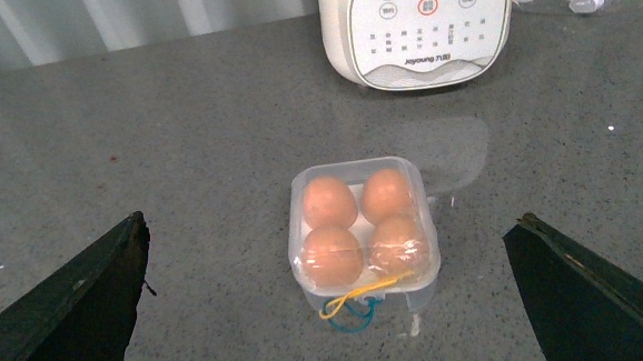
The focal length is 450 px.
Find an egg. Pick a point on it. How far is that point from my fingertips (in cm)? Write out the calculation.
Where the fingertips would meet: pixel (325, 229), depth ≈ 10.2 cm
Egg: pixel (329, 201), depth ≈ 32.2 cm
Ahead = object depth - fingertip depth = 32.2 - 10.2 = 22.0 cm
Right of the fingertips ≈ 2.2 cm
Down from the fingertips ≈ 2.6 cm
Distance = √(ahead² + right² + down²) = √(22.0² + 2.2² + 2.6²) = 22.3 cm
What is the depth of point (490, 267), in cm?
32.4
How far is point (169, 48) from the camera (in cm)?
71.8
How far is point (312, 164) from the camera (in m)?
0.443
